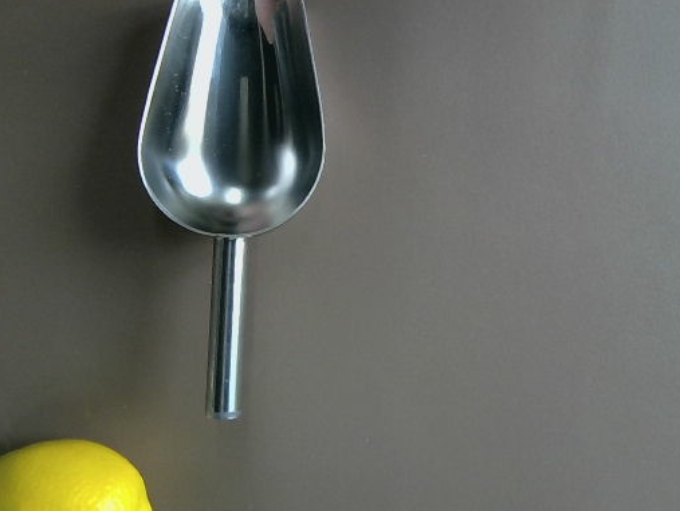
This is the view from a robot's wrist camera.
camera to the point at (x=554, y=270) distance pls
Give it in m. Roughly 0.381 m from the viewpoint.
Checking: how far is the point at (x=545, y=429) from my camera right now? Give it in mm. Roughly 392 mm.
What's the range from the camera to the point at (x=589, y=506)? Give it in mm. Estimated at 398 mm.
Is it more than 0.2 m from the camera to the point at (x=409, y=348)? yes
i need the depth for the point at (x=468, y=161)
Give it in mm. 373 mm or so.
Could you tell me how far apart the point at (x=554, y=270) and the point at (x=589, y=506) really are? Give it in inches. 6.1 in
